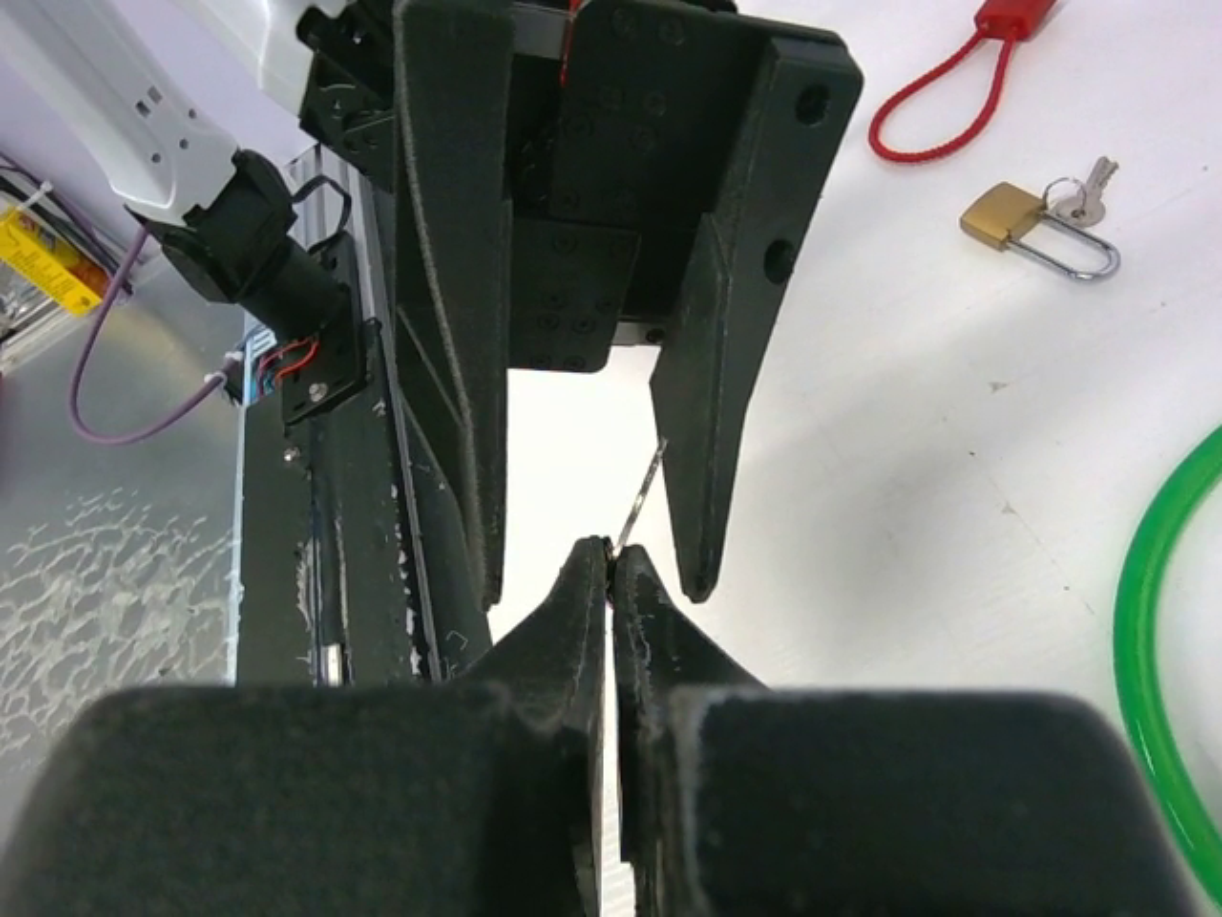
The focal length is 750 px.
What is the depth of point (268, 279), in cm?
52.7
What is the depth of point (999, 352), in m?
0.34
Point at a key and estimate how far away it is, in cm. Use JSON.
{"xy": [1083, 211], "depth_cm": 35.1}
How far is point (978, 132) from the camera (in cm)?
40.7
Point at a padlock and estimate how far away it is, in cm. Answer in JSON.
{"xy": [1007, 211], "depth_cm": 36.0}
